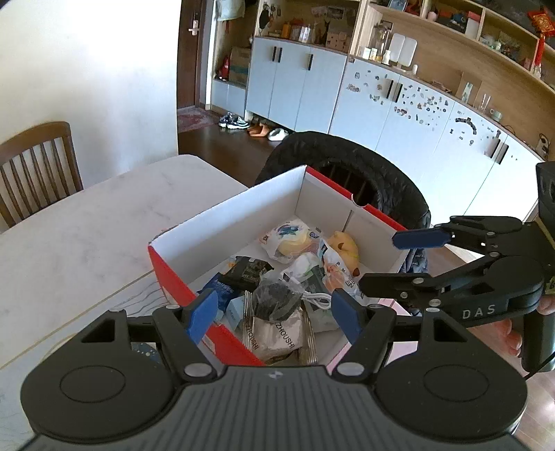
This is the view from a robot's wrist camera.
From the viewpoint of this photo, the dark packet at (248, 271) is 12.6 in away.
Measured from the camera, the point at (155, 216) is 17.1 in away.
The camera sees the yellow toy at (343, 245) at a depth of 15.1 in.
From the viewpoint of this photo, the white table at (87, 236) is 14.6 in away.
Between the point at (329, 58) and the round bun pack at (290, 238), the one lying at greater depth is the point at (329, 58).
